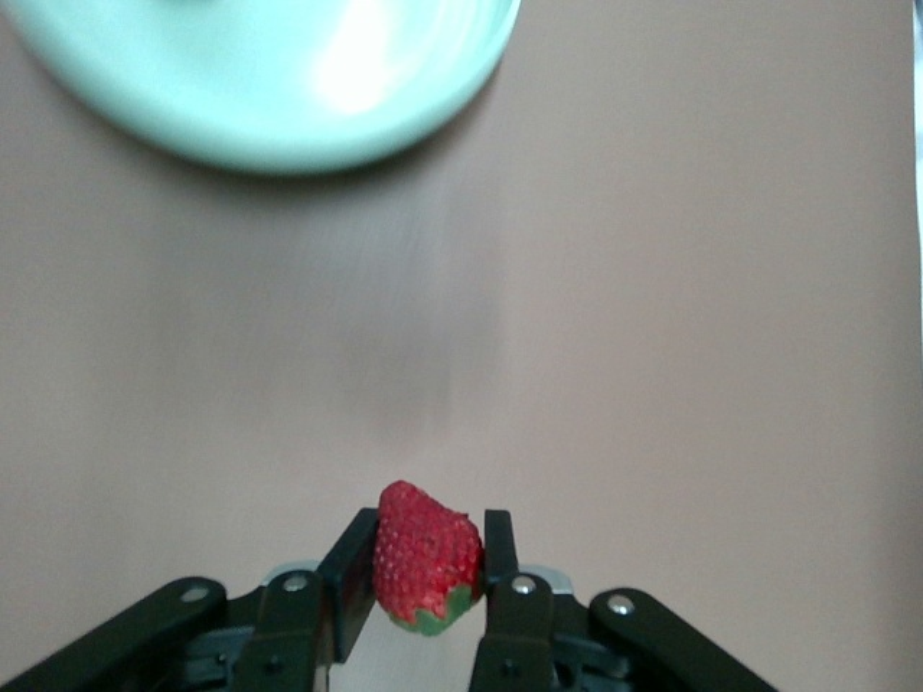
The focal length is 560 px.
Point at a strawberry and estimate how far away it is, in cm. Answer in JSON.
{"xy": [427, 565], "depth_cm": 12.7}
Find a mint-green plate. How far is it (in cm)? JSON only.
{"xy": [245, 85], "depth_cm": 22.0}
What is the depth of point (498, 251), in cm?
24.5
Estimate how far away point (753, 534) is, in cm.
26.1
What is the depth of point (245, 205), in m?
0.22
